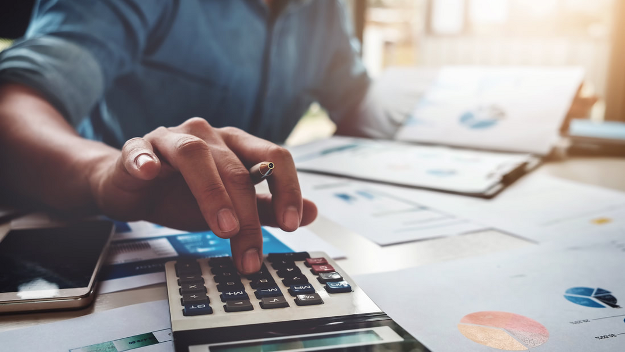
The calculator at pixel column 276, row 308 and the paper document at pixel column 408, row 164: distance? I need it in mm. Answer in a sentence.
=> The vector from the calculator at pixel column 276, row 308 to the paper document at pixel column 408, row 164 has a length of 486 mm.
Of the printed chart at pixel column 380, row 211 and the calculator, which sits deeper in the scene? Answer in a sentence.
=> Of the printed chart at pixel column 380, row 211 and the calculator, the one farther from the camera is the printed chart.
